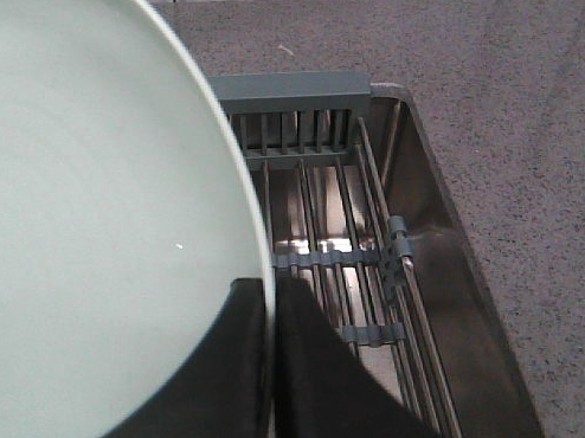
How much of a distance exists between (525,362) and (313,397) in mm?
303

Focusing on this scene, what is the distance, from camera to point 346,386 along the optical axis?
0.080 m

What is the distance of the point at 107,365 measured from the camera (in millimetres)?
154

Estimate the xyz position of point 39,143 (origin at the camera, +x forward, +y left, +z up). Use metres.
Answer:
(0.156, 0.068, 0.020)

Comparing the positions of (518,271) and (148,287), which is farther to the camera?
(518,271)

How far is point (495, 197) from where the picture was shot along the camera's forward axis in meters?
0.434

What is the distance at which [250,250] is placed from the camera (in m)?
0.141

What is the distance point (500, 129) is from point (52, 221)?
1.355 ft

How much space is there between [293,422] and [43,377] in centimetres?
10.6

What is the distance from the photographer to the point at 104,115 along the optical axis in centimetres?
15.0

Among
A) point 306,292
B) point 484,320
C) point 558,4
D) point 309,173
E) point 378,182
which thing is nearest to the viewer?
point 306,292

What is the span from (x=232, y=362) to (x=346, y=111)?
18.74 inches

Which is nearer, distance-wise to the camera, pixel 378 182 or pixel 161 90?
pixel 161 90

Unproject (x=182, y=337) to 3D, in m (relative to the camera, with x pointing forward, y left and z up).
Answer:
(0.149, 0.027, -0.030)

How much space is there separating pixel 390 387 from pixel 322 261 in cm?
12.7

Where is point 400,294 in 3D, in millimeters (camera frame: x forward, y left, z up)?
(414, -75, -52)

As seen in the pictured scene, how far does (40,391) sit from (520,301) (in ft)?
0.974

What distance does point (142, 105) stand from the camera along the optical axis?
0.479 ft

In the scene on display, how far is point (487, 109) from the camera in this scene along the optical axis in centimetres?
50.7

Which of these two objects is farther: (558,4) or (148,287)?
(558,4)

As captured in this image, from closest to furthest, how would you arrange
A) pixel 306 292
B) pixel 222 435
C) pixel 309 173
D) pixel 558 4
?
pixel 222 435 → pixel 306 292 → pixel 309 173 → pixel 558 4

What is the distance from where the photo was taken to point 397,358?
0.420 m

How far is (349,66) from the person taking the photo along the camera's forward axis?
55.4 centimetres
